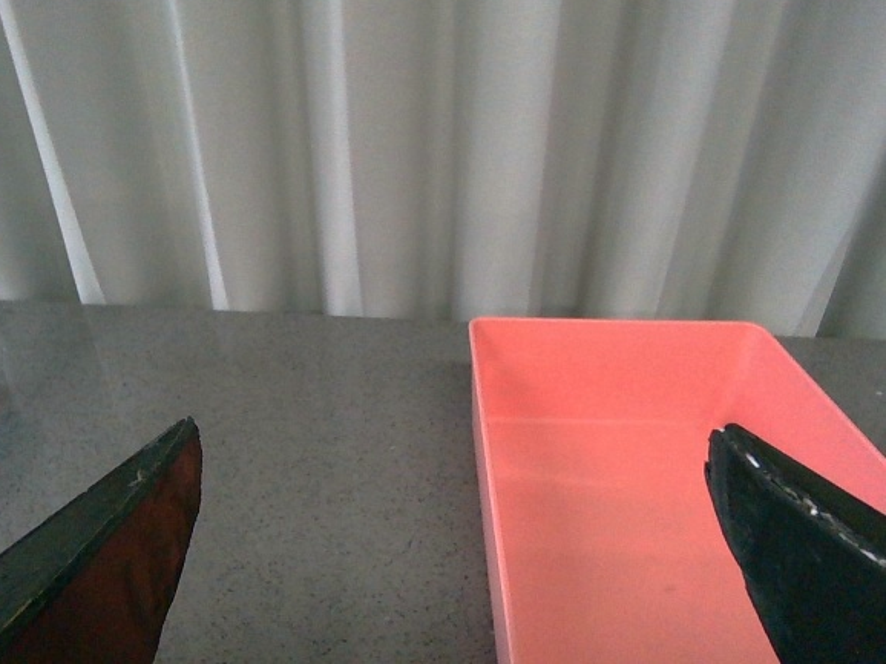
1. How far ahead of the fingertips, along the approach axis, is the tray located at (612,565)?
19.9 centimeters
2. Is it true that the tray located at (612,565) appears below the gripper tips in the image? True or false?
True
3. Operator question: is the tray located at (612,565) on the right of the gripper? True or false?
True
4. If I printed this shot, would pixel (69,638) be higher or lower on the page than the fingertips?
Lower
